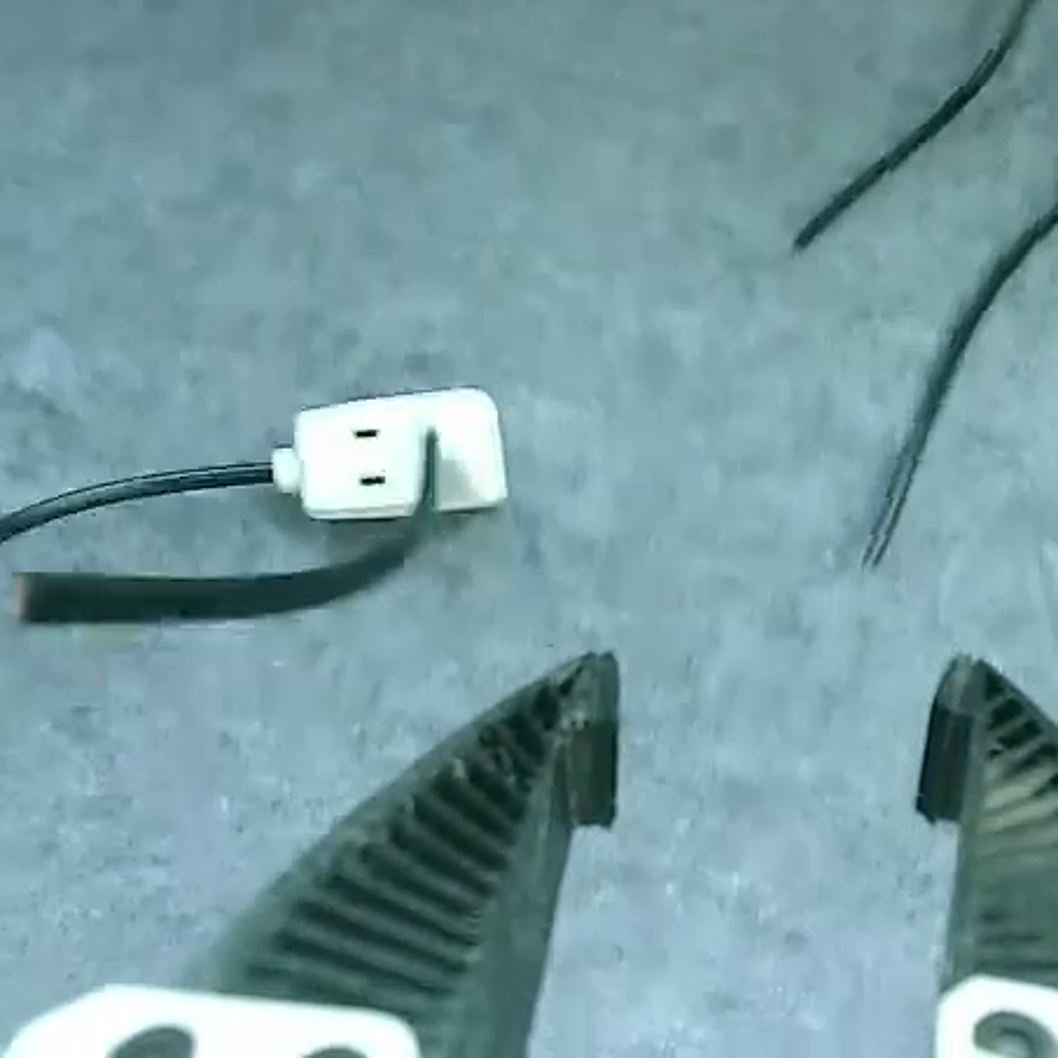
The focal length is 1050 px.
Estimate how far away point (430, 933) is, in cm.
8.6
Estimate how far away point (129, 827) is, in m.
0.27
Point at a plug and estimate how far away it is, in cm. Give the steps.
Location: (351, 463)
Endpoints: (273, 470), (500, 444)
Size in pixels = sqrt((500 - 273)^2 + (470 - 444)^2) = 228 px
Real size ≈ 5.7 cm
Depth = focal length * real size / size in pixels = 1050 * 5.7 / 228 = 26.2 cm
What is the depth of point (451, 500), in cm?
27.5
